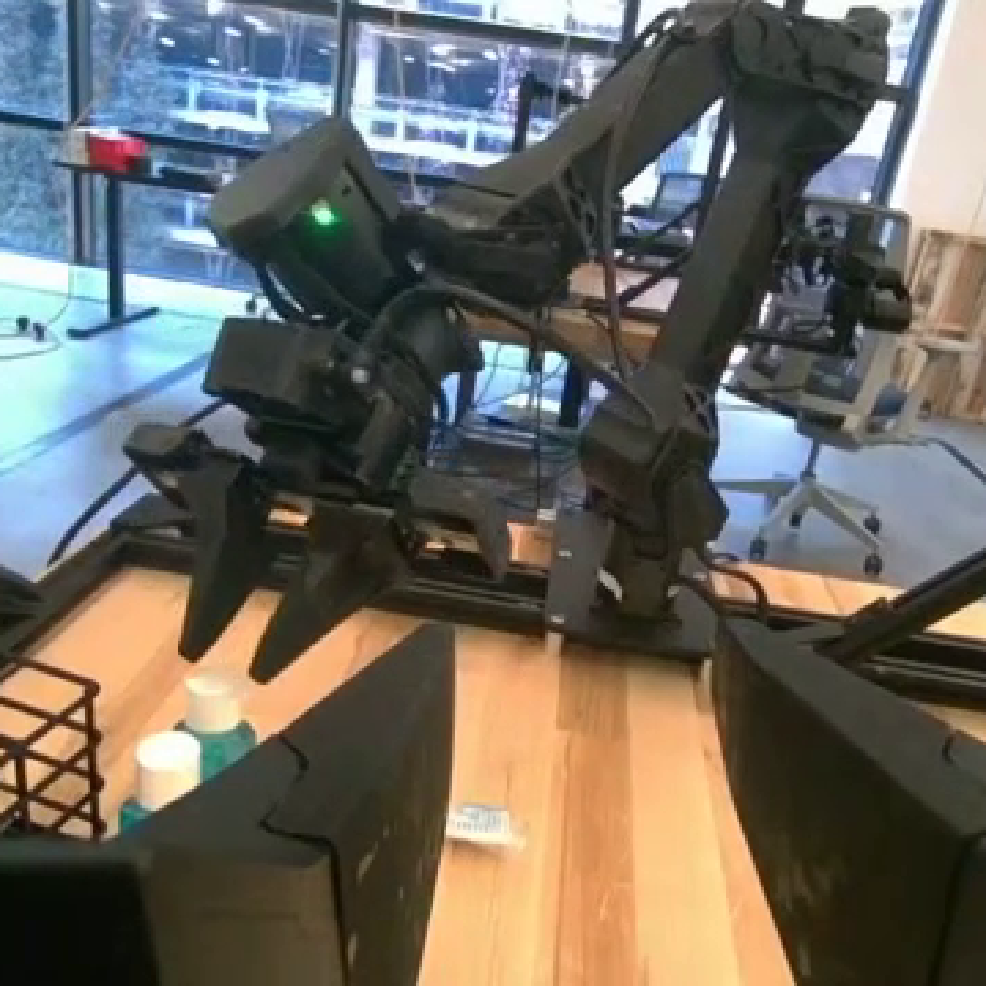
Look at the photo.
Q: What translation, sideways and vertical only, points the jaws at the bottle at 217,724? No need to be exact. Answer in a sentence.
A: In its own frame, the gripper should go toward the bottle at 217,724 by 0.13 m to the left and 0.16 m down.
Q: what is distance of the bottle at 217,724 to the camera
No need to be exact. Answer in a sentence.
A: The distance between the camera and the bottle at 217,724 comes out to 0.37 m.
